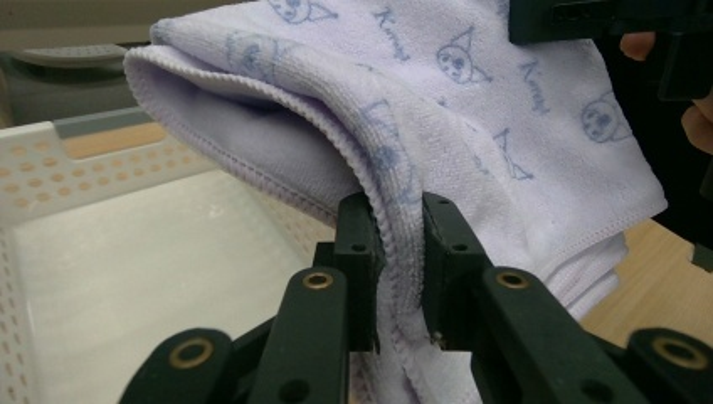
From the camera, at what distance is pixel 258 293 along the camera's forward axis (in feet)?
0.987

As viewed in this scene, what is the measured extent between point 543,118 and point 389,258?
0.135 meters

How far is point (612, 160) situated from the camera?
19.1 centimetres

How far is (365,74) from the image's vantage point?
10.6cm

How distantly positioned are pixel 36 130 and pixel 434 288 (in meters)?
0.344

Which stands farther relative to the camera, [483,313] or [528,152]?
[528,152]

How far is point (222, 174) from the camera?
400 mm

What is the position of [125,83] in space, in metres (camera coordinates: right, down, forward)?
(-0.992, -0.510, 1.552)

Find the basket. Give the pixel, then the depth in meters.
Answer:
[101,160], 0.324 meters

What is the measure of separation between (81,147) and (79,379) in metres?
0.185

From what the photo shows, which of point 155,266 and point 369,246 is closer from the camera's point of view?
point 369,246

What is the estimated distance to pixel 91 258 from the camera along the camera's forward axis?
11.76 inches

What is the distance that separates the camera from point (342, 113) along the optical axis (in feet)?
0.314

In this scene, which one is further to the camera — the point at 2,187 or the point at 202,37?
the point at 2,187

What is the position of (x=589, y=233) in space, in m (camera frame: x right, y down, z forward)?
(0.113, 0.015, 0.175)

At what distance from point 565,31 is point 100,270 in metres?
0.354

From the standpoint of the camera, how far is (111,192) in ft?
1.131

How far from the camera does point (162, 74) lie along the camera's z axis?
0.391ft
